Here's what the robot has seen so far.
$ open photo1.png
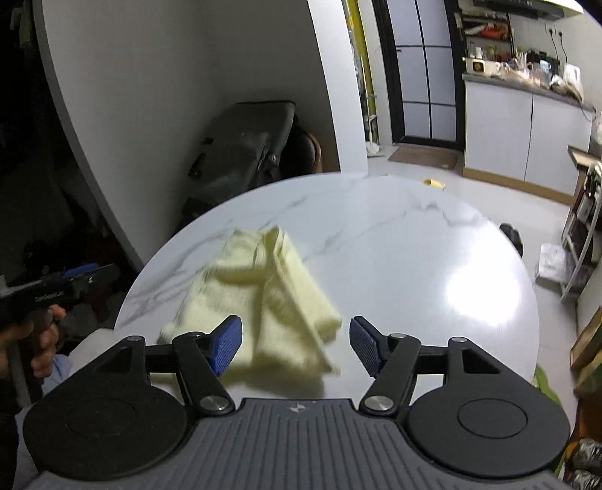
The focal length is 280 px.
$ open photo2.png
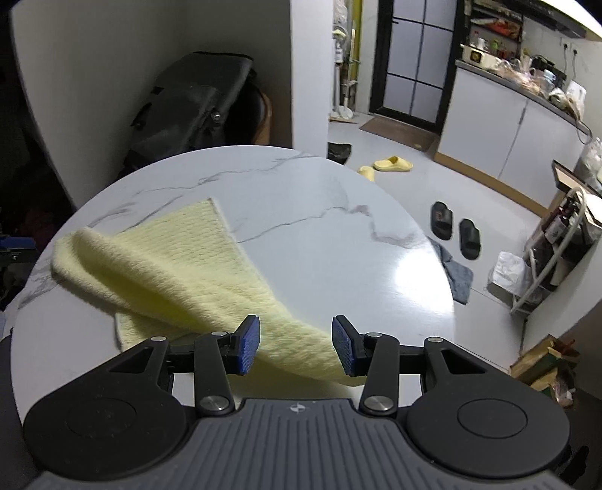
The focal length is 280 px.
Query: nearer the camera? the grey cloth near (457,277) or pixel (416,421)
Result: pixel (416,421)
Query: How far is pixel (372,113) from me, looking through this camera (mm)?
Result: 2251 mm
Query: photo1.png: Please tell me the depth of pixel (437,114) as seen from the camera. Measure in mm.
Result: 1994 mm
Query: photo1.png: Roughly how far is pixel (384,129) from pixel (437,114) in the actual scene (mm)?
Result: 542 mm
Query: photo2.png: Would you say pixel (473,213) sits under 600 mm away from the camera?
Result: no
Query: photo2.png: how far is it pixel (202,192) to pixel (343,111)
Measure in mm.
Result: 2192 mm
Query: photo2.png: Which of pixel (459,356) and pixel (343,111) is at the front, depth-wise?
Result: pixel (459,356)
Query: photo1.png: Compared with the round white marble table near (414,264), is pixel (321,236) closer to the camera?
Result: no
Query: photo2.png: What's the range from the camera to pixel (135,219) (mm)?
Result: 349 mm
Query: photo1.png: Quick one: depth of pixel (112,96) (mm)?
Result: 643 mm
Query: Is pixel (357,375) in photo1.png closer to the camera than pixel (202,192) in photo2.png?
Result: yes
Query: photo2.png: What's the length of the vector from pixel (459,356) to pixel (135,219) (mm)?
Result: 403 mm
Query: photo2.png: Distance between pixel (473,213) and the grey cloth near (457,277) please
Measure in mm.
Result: 562 mm
